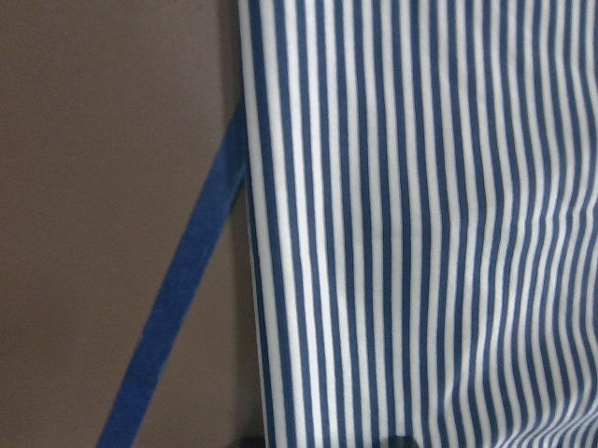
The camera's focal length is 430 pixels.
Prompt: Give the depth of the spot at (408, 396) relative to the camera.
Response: 15.6 cm

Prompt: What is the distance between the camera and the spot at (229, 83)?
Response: 12.2 cm

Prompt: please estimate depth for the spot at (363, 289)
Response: 14.4 cm

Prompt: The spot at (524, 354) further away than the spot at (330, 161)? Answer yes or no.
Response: yes

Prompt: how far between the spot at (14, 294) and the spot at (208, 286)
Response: 5.2 cm

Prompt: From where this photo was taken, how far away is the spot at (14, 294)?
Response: 11.9 cm

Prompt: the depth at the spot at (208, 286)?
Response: 13.3 cm

